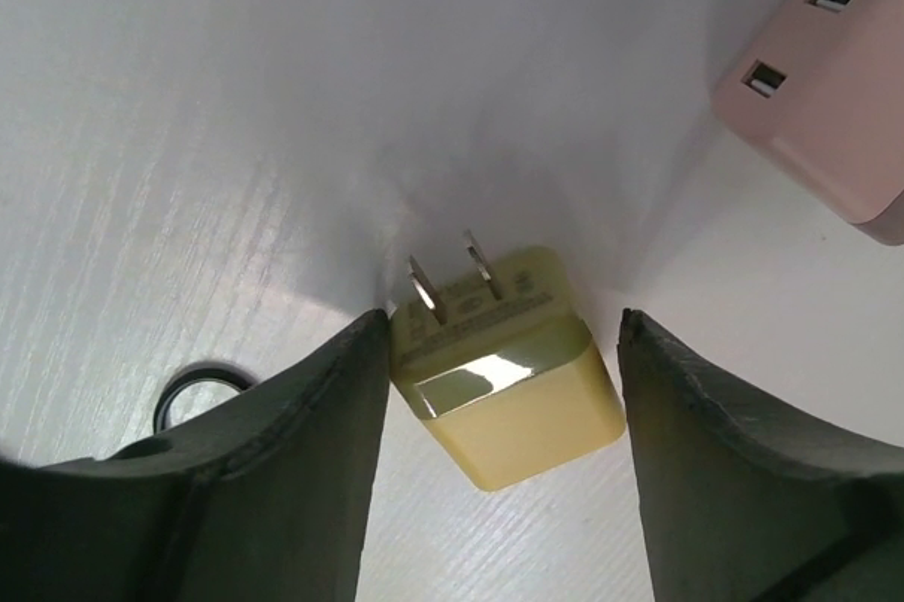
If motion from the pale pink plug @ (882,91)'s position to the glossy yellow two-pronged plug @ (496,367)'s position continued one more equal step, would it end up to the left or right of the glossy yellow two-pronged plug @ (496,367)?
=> left
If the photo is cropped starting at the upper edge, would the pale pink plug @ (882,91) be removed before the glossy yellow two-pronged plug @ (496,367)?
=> yes
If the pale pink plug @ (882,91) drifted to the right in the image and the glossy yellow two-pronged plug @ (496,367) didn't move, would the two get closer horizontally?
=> no
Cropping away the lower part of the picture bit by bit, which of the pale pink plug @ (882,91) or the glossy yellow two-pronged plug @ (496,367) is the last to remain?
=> the pale pink plug
